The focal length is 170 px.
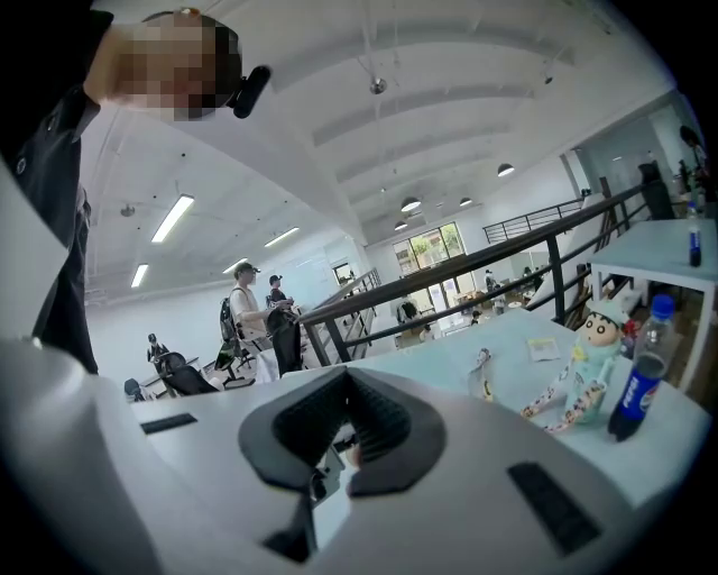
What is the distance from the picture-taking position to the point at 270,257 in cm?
575.1

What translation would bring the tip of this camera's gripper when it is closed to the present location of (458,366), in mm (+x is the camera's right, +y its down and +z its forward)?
(338, 200, 346)

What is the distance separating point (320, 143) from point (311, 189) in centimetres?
178.5

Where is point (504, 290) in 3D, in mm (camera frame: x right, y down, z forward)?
(802, 23, 721)

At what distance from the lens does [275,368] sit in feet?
4.602

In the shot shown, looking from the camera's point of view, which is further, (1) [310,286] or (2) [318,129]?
(1) [310,286]

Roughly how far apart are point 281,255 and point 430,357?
604.2 cm

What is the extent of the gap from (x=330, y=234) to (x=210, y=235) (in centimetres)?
363.9

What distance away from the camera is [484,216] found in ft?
18.307

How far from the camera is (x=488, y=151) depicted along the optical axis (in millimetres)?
3900

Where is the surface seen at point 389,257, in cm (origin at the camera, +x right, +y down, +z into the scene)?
(156.3, -118.8, 698.0)

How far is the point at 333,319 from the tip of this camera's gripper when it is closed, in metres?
0.813

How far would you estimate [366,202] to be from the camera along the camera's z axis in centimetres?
593.3

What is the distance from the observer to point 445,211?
5977mm

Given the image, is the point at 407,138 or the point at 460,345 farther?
the point at 407,138

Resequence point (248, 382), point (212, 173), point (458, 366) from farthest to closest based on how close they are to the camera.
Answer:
point (212, 173)
point (248, 382)
point (458, 366)

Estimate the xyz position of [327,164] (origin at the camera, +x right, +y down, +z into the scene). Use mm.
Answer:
(-600, -2844, 3454)

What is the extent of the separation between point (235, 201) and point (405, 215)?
5.952 m

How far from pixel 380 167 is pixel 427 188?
2.638 m

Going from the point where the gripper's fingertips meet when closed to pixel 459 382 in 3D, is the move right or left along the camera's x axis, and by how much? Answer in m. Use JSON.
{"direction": "right", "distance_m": 0.301}

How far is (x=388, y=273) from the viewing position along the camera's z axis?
7083mm

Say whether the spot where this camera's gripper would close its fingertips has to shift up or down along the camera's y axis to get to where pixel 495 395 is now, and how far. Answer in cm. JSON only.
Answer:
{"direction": "down", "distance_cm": 20.2}

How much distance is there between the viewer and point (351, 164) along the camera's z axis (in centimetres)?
377.4

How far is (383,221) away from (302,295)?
4417 mm

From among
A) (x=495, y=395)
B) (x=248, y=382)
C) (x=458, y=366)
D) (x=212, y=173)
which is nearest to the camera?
(x=495, y=395)

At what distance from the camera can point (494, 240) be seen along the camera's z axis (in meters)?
5.487

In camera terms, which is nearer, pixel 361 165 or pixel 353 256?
pixel 361 165
